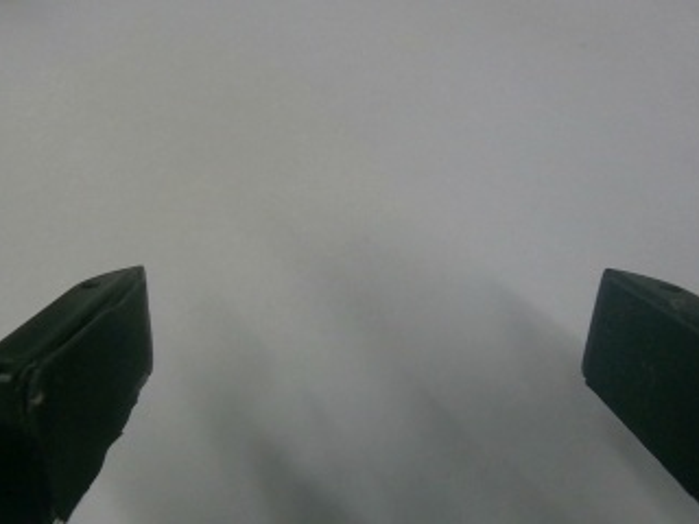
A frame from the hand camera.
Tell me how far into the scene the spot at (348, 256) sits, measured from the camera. Maybe 16.1cm.
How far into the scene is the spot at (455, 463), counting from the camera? 12.3cm.
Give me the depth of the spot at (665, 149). Approximately 19.1cm.
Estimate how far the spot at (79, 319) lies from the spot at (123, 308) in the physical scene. About 1.0cm.
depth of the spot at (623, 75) Roughly 22.1cm from the viewpoint.
